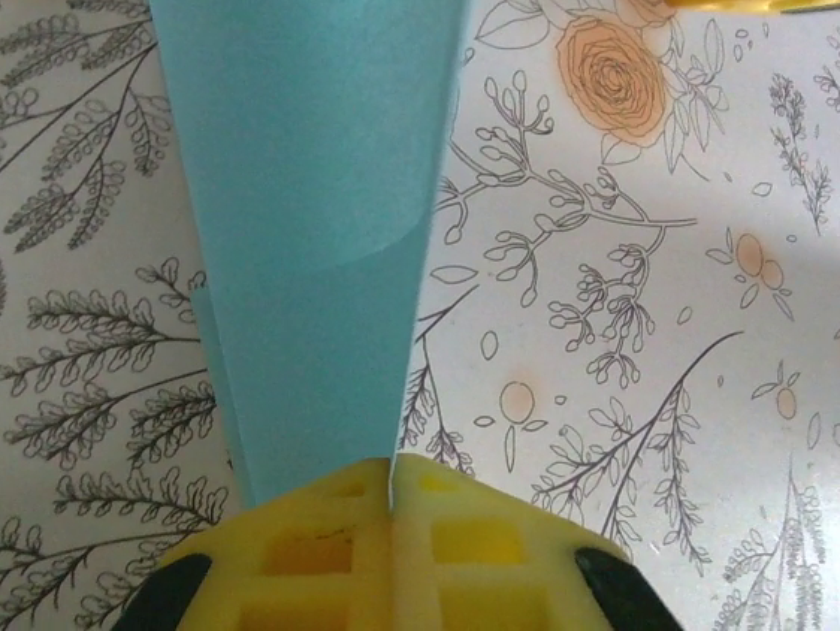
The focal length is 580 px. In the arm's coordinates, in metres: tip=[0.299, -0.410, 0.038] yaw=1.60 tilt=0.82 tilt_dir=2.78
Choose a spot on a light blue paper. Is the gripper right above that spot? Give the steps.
Light blue paper: pixel (311, 26)
Spot straight below the gripper: (355, 481)
Gap right in the picture ~ -0.013 m
Gap up in the picture ~ 0.089 m
Picture right, in the arm's axes = (cos(yaw), sin(yaw)) = (cos(1.60), sin(1.60)) = (-0.029, 1.000)
Picture up, in the arm's axes = (-sin(yaw), cos(yaw)) = (-1.000, -0.029)
Move = gap right * picture right + gap up * picture up = -0.013 * (-0.029, 1.000) + 0.089 * (-1.000, -0.029) = (-0.089, -0.016) m
Goal = tip + move = (0.299, -0.410) + (-0.089, -0.016) = (0.210, -0.426) m
Length of the move = sqrt((-0.089)**2 + (-0.016)**2) = 0.090 m
Lined up (within 0.02 m)? 0.090 >= 0.02, so no
